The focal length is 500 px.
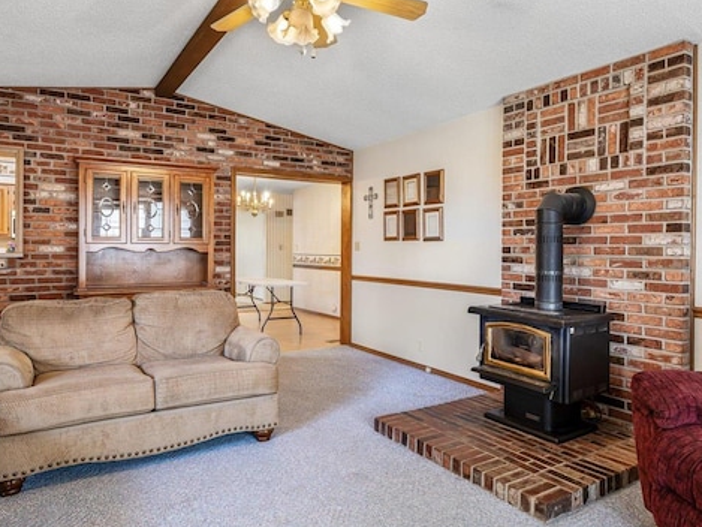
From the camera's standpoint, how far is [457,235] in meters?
4.48

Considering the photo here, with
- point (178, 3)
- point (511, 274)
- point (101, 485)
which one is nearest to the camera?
point (101, 485)

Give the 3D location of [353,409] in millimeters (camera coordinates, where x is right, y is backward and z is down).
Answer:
(15, -3647, 1064)

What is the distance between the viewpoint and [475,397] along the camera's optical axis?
3.78 meters

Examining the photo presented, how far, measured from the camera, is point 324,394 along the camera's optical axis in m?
3.99

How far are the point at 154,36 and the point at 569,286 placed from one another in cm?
332

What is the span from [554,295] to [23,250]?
13.5 ft

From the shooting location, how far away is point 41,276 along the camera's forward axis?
4.14 m

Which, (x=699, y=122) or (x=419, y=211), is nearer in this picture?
(x=699, y=122)

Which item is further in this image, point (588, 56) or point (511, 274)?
point (511, 274)

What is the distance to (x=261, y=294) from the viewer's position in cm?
1048

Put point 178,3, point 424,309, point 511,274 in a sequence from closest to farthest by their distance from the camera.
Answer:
1. point 178,3
2. point 511,274
3. point 424,309

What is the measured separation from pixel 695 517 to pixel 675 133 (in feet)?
6.72

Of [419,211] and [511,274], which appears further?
[419,211]

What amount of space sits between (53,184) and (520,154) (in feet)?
12.7

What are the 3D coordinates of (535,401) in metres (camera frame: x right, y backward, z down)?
(1.10, -3.08, 0.83)

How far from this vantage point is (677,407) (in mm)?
2047

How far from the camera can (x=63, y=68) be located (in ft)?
12.1

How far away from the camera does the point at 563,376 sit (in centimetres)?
288

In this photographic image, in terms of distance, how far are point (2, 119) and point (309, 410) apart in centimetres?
346

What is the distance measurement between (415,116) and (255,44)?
5.30ft

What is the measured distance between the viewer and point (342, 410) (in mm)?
3606

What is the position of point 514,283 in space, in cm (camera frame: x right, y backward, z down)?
(123, -388, 15)
